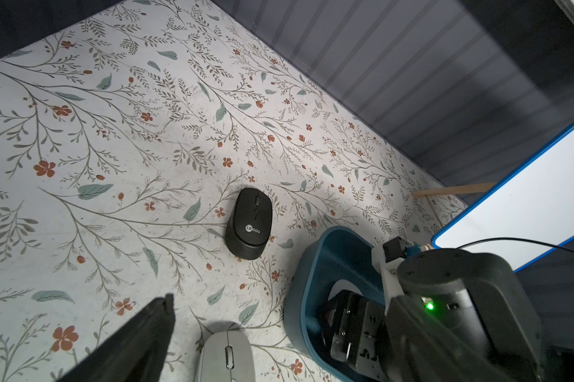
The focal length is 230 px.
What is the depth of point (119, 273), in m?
0.243
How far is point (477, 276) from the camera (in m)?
0.144
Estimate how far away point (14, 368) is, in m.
0.186
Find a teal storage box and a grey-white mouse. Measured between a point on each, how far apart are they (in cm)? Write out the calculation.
Teal storage box: at (335, 258), depth: about 37.9 cm
Grey-white mouse: at (227, 355), depth: about 23.2 cm
Gap in the image plane: about 15.4 cm
Depth gap = 37.9 - 23.2 = 14.7 cm
Distance = sqrt(gap in the image plane^2 + depth gap^2) = sqrt(15.4^2 + 14.7^2) = 21.3 cm
